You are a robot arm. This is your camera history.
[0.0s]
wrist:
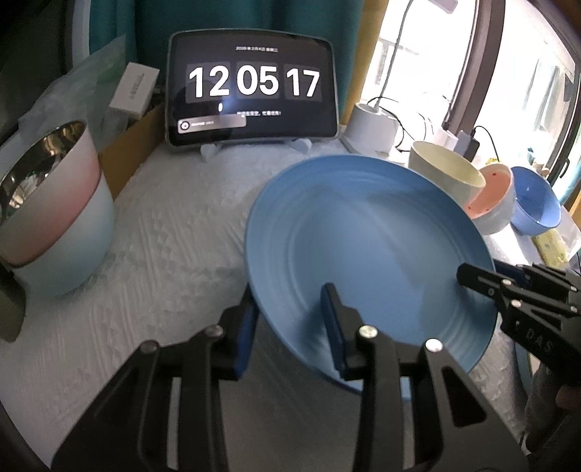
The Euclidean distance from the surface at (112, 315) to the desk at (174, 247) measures 7.9 cm.
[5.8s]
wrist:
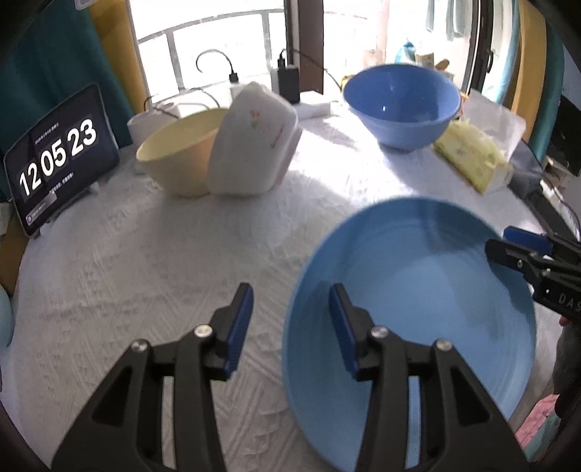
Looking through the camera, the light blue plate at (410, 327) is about 12.0 cm away.
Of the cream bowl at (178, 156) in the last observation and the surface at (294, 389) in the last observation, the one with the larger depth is the cream bowl at (178, 156) in the last observation.
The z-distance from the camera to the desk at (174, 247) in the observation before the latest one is 16.8 cm.
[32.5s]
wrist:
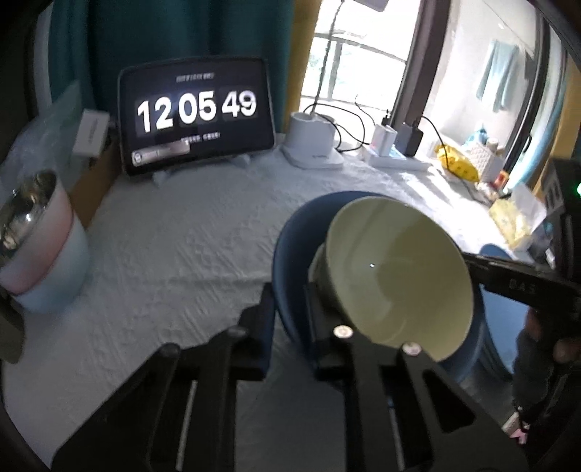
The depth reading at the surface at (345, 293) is 15.4 cm.
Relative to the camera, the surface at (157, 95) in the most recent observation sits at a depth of 23.7 cm.
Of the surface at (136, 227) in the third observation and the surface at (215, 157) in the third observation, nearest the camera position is the surface at (136, 227) in the third observation.
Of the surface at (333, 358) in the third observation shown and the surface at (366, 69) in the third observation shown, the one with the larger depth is the surface at (366, 69) in the third observation shown.
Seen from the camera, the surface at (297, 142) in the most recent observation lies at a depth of 36.3 cm.
